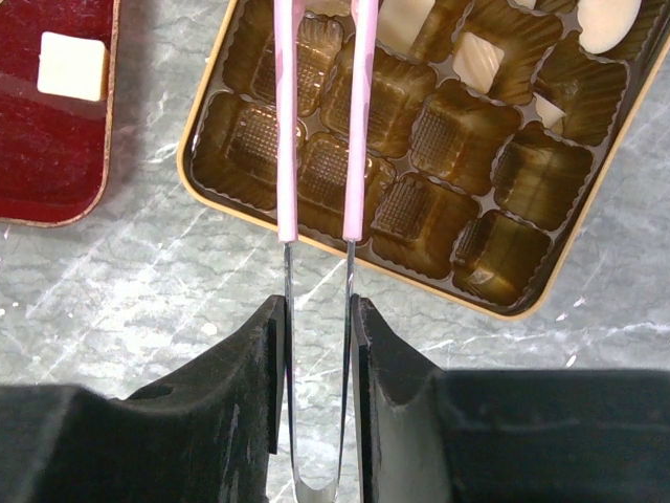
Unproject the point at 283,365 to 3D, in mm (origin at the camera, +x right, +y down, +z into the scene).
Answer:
(-14, 32, 126)

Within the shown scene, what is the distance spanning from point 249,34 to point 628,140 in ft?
0.735

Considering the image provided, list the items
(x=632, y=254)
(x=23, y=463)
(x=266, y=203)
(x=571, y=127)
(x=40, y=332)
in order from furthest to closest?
1. (x=632, y=254)
2. (x=40, y=332)
3. (x=571, y=127)
4. (x=266, y=203)
5. (x=23, y=463)

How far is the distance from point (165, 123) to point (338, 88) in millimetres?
92

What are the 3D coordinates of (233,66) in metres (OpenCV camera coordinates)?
(-0.044, -0.079, 0.195)

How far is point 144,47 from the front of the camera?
0.752 feet

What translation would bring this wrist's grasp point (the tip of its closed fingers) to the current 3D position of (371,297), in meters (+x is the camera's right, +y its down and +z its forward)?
(0.026, 0.009, 0.118)

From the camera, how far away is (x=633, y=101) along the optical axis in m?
0.204

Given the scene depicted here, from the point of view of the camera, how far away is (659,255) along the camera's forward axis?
282 mm

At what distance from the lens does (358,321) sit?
0.384ft

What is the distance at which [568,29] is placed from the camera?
195mm

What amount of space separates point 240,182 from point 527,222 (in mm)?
139

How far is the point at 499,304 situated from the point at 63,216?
8.79 inches

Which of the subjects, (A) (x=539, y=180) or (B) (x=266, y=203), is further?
(A) (x=539, y=180)

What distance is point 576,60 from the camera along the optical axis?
0.702ft

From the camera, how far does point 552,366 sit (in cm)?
28.9

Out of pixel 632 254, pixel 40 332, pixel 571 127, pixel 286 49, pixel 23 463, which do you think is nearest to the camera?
pixel 23 463

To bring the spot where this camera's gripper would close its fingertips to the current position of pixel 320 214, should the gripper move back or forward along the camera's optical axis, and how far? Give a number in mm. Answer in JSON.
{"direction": "forward", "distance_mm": 89}

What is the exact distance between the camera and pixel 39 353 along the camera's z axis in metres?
0.254

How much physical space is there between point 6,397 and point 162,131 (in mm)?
227

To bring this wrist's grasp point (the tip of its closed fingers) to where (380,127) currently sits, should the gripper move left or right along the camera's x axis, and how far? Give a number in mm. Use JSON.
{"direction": "right", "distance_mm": 28}

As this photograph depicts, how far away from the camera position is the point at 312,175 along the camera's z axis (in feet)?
0.793

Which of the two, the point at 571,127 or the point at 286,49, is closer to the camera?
the point at 286,49

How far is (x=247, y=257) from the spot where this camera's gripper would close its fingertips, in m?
0.116

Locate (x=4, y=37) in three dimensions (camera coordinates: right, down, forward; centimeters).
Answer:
(-16.1, -10.4, 22.0)

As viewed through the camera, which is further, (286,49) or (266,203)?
(266,203)

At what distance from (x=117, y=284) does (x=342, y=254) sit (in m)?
0.134
